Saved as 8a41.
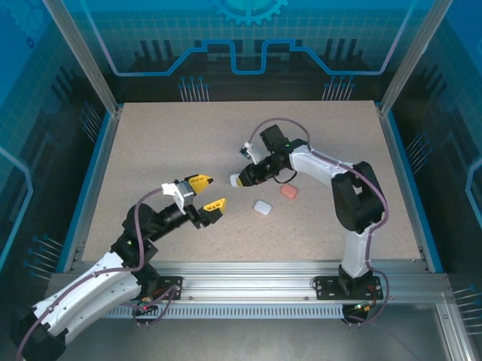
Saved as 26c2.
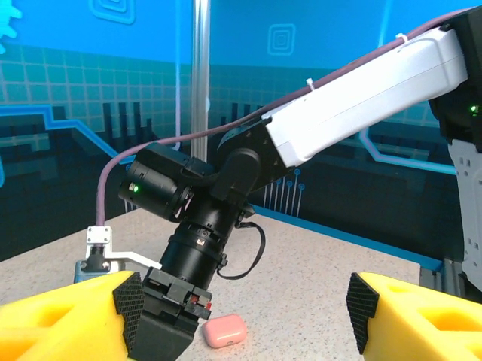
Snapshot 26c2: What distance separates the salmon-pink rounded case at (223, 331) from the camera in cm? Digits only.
41.3
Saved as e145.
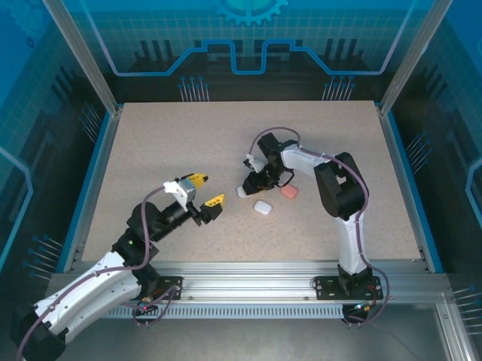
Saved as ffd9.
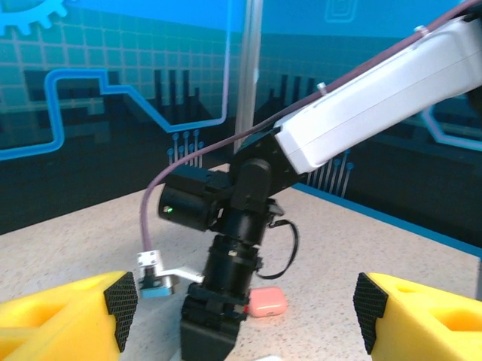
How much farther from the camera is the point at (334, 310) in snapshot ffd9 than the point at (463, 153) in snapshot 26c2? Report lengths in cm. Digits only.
12.9
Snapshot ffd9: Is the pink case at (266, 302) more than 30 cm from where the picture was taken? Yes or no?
yes
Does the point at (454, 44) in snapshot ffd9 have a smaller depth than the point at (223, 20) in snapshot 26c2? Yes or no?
yes
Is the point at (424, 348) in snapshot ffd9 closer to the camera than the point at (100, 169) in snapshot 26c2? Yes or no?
yes
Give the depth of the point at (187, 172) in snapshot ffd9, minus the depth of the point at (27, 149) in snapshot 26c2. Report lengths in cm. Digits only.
-23.6
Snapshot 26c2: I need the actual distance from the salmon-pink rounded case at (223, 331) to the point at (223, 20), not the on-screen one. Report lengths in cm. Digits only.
80.2
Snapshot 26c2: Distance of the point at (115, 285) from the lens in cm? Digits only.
8.2
